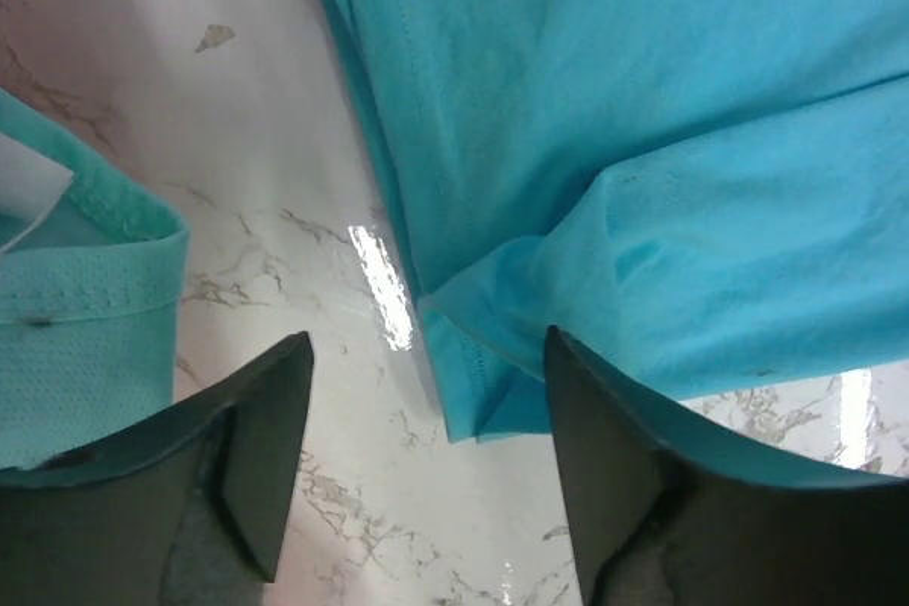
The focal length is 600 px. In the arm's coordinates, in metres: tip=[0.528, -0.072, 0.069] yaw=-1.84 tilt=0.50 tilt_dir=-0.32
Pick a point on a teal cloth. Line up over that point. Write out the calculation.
Teal cloth: pixel (56, 350)
Going straight down, the gripper lands at: (423, 287)
Error right in the picture ≈ -0.070 m
Error up in the picture ≈ 0.019 m, ignoring height (the point only appears below the landing spot because of the viewpoint)
Picture right, in the arm's axes = (cos(yaw), sin(yaw)) = (cos(-1.84), sin(-1.84)) = (-0.266, -0.964)
Picture up, in the arm's axes = (-sin(yaw), cos(yaw)) = (0.964, -0.266)
Move = error right * picture right + error up * picture up = -0.070 * (-0.266, -0.964) + 0.019 * (0.964, -0.266) = (0.037, 0.062) m
Target = tip + move = (0.528, -0.072) + (0.037, 0.062) = (0.565, -0.010) m
Length of the move = sqrt(0.037^2 + 0.062^2) = 0.072 m
Lined up before moving (within 0.02 m)? 0.072 >= 0.02, so no
